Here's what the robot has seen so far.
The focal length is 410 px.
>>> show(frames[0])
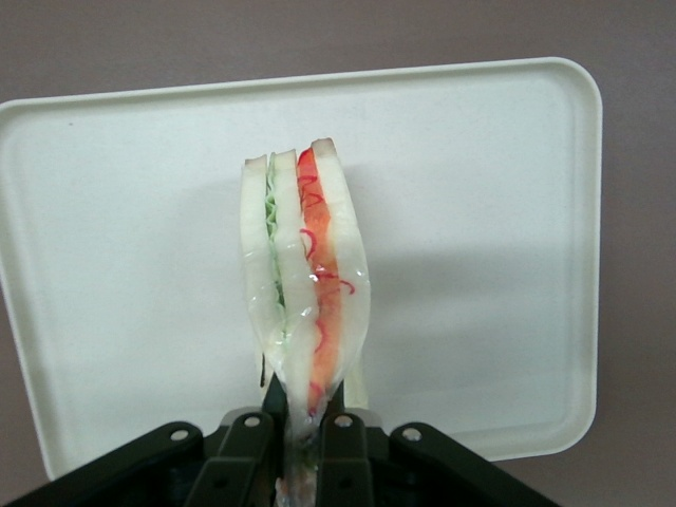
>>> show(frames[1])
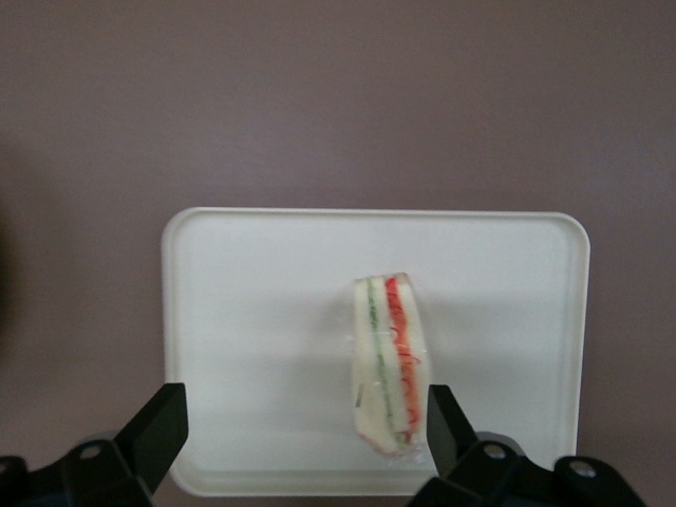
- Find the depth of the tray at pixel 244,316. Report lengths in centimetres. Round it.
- about 37 cm
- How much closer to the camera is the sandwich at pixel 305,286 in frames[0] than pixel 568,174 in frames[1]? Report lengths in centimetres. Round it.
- 23 cm
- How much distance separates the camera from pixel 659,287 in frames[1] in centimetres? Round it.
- about 38 cm
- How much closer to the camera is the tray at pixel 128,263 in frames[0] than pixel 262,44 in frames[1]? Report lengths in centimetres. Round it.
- 9 cm
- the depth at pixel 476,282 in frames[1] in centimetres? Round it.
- about 37 cm
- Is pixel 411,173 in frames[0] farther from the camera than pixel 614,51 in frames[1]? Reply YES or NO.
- NO
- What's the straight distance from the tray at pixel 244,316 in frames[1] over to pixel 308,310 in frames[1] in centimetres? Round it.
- about 6 cm
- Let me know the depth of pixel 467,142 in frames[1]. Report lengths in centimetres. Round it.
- about 36 cm
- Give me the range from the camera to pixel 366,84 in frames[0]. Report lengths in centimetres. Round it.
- about 25 cm
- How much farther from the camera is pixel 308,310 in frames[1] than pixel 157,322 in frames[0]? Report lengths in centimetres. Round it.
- 10 cm
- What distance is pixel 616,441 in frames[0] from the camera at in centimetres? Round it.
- about 30 cm
